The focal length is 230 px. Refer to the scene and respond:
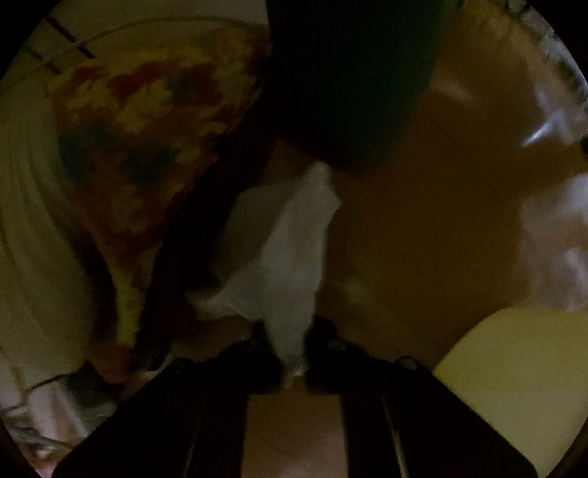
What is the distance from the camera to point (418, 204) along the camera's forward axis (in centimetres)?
12.4

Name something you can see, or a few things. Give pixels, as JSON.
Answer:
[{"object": "colourful patterned cloth", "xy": [140, 129]}, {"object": "white crumpled tissue", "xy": [283, 257]}]
